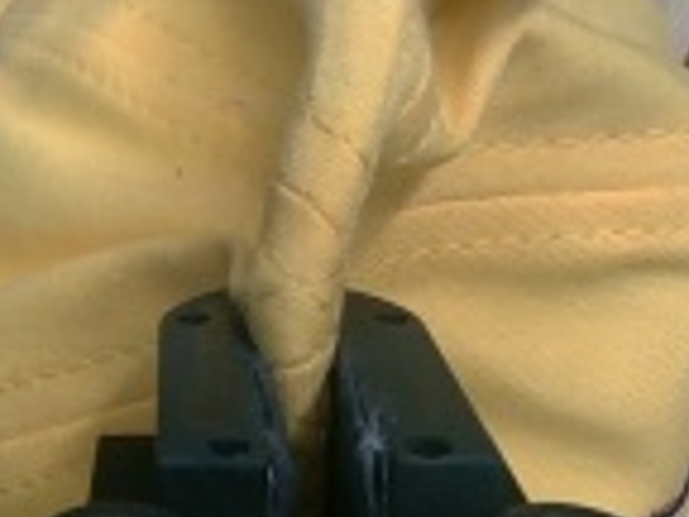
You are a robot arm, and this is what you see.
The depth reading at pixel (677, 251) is 133 mm.
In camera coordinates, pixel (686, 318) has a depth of 134 mm.
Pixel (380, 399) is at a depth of 89 mm.
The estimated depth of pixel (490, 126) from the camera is 136 mm.
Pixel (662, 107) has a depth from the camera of 135 mm.
